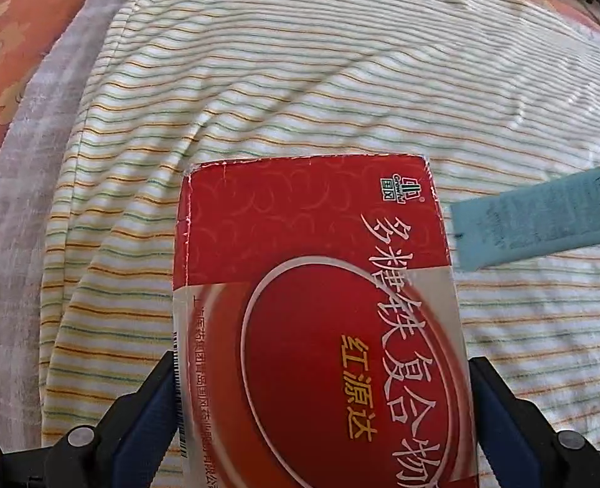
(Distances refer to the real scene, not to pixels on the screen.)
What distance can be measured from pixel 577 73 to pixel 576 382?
0.295m

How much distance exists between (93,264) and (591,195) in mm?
230

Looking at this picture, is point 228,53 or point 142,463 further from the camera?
point 228,53

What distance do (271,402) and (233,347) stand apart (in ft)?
0.057

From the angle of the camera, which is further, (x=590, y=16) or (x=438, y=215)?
(x=590, y=16)

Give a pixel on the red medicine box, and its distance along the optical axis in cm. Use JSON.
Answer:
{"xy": [320, 393], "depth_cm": 9.1}

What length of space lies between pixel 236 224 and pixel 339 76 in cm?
15.3

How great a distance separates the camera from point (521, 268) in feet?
0.578

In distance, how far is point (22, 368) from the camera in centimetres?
13.9

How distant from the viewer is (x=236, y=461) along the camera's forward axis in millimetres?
85

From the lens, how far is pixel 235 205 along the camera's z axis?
11.0 cm

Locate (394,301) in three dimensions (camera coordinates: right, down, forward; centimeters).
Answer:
(2.5, 1.5, 10.0)

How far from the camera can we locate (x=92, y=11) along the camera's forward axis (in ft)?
0.872

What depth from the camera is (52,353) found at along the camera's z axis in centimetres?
13.7

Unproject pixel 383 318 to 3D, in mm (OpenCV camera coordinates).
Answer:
(22, 19, 98)

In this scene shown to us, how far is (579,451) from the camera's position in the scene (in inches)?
2.28

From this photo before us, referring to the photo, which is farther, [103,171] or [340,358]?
[103,171]

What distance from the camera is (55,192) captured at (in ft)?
0.577
